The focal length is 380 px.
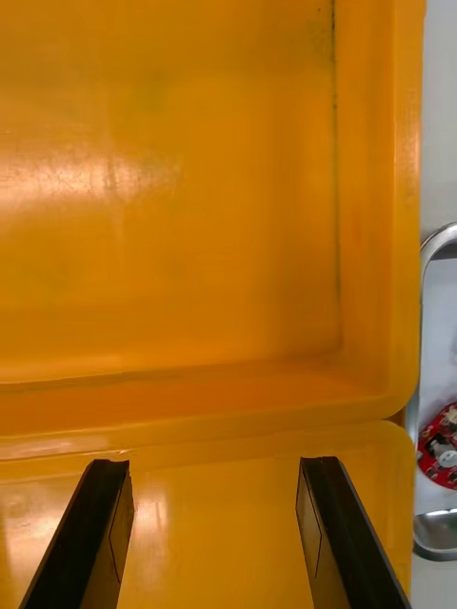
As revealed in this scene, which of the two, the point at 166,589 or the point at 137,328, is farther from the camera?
the point at 166,589

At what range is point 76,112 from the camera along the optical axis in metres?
0.236

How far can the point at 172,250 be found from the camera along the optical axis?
0.840 feet

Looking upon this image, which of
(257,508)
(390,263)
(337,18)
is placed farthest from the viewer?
(257,508)

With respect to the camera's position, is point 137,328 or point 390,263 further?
point 137,328

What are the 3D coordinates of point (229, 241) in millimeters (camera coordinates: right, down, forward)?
(7, -37, 258)

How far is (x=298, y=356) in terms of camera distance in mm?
276

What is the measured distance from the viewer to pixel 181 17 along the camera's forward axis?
9.09 inches

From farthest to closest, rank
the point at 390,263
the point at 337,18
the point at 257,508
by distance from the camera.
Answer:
the point at 257,508
the point at 337,18
the point at 390,263

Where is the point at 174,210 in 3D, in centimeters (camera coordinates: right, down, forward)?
(-3.0, -5.7, 25.1)

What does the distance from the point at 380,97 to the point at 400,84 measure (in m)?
0.013

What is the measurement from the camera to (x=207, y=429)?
211 millimetres

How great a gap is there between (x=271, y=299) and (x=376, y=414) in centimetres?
10.0

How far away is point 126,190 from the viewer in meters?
0.247

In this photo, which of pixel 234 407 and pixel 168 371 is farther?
pixel 168 371

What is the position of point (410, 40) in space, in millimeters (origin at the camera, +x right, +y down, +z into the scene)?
(94, -126, 182)

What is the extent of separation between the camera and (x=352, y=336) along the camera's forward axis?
25.9cm

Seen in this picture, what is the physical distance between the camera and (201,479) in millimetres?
288

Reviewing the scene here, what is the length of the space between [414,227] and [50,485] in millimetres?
305

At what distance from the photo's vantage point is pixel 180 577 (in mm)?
303

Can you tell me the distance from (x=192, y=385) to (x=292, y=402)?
68mm

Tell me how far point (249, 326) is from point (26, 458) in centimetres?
16.0

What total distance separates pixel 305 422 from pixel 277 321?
0.079 meters
